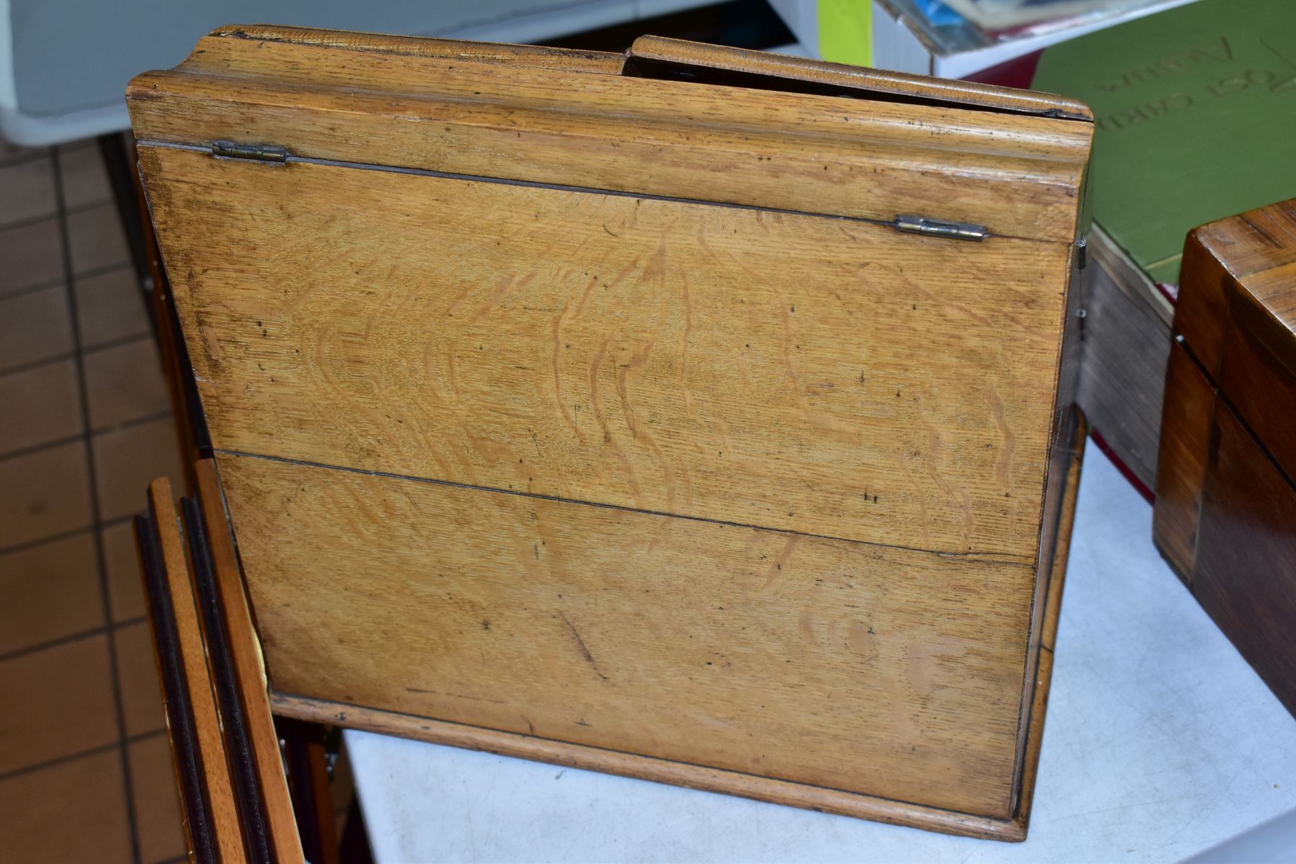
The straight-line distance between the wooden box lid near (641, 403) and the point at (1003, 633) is 18.4 centimeters.
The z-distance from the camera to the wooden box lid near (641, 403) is 80.7 centimeters.
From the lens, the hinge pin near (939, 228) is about 72.7 centimeters away.
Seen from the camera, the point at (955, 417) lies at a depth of 77.2 centimeters.
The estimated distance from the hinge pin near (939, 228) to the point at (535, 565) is 26.3 centimeters.
